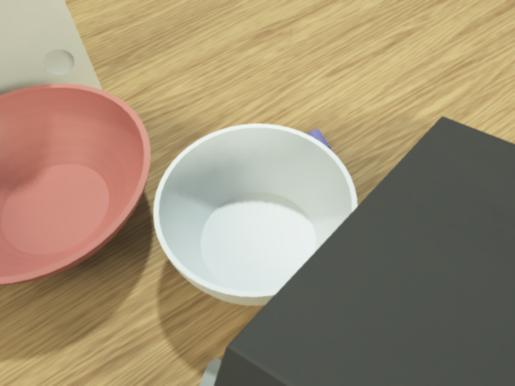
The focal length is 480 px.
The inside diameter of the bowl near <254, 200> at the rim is 8.8 centimetres.
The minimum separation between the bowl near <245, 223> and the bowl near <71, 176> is 0.9 centimetres.
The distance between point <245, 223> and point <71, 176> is 10.9 centimetres.
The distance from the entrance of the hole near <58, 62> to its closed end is 0.3 centimetres.
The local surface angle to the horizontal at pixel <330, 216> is 64 deg.
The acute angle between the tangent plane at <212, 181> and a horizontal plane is 65 deg.
